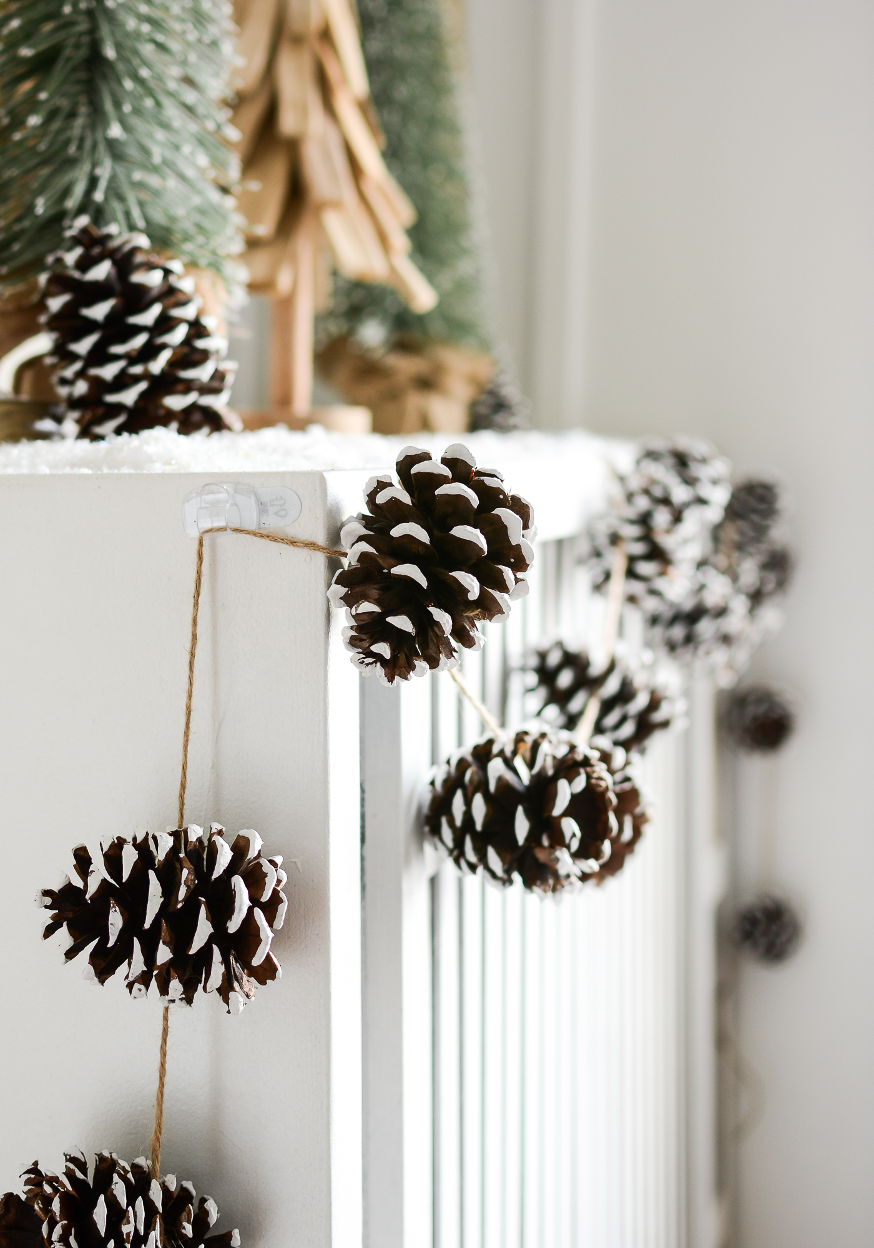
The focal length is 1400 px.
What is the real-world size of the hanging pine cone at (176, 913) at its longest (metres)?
It's about 0.070 m long.
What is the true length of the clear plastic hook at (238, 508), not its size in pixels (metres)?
Maybe 0.035 m.
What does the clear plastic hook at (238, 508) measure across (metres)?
About 0.013 m across.
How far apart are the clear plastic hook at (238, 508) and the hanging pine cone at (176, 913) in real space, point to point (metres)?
0.119 m or so.
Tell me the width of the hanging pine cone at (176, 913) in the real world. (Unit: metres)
Just about 0.049 m.
